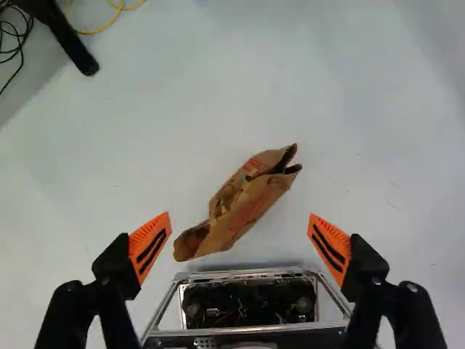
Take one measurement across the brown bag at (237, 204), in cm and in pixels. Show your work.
Physical span ≈ 37.9 cm
Edge pixels: (183, 260), (296, 145)
Span in the image = √((296 − 183)² + (260 − 145)²) = 161 px
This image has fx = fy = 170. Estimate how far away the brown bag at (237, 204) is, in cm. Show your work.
Distance = focal length × physical span ÷ span in the image = 170 × 37.9 ÷ 161 = 40.0 cm
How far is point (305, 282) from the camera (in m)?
0.632
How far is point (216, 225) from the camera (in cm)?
41.0
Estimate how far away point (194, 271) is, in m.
0.742
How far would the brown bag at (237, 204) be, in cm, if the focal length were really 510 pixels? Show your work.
Distance = focal length × physical span ÷ span in the image = 510 × 37.9 ÷ 161 = 120.1 cm
